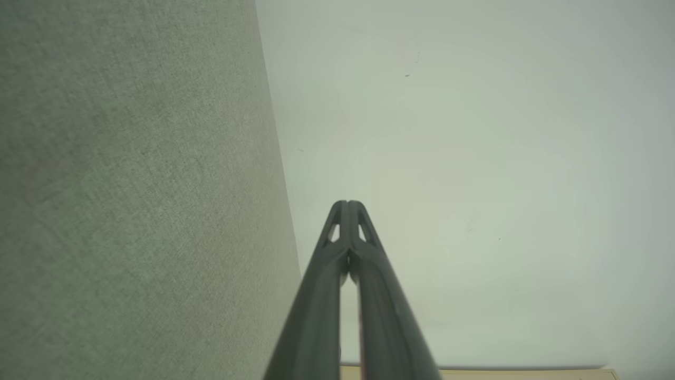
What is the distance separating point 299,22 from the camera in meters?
0.494

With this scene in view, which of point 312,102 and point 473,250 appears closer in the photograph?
point 312,102

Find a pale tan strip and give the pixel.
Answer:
(475,373)

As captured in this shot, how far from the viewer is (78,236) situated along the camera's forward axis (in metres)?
0.118

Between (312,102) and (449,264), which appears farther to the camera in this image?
(449,264)

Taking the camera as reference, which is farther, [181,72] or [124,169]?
[181,72]

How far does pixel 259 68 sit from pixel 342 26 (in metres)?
0.225

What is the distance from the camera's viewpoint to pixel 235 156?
0.273 metres

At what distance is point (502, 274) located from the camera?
71.9 cm

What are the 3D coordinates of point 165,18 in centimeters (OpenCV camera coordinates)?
(-11.5, -12.2, 16.5)

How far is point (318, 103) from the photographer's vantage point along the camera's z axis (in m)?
0.578

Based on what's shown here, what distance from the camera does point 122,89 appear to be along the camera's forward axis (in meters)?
0.136

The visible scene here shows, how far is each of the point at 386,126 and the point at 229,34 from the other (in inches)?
15.86

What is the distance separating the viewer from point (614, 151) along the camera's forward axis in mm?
522

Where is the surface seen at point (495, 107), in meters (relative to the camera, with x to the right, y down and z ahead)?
(0.319, -0.190, 0.512)

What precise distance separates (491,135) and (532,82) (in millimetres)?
118

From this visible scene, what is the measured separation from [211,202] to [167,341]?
109 millimetres

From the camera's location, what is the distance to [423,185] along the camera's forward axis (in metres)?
0.634
